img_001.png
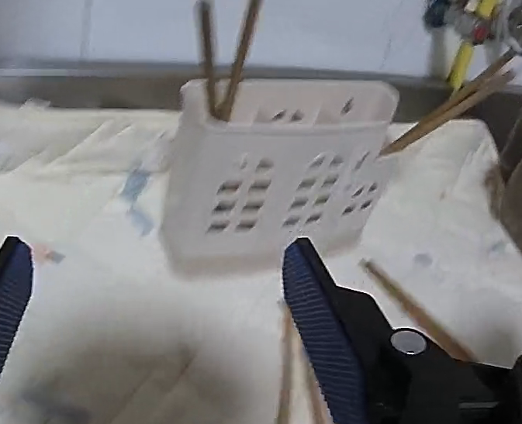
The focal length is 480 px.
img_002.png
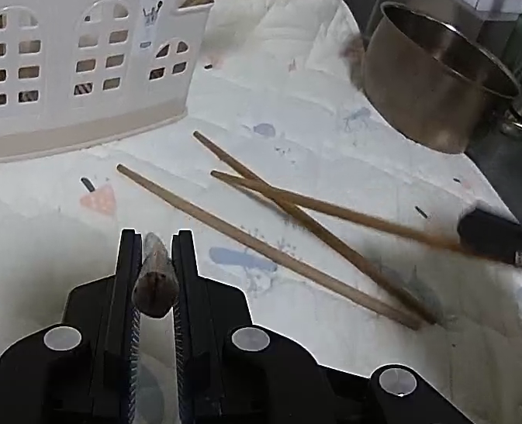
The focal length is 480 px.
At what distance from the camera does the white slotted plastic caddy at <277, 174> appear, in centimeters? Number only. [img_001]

33.6

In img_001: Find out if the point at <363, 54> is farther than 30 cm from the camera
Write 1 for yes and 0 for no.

1

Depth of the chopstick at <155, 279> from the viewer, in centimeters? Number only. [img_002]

12.3

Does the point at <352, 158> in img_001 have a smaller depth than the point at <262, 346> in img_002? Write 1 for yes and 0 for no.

0

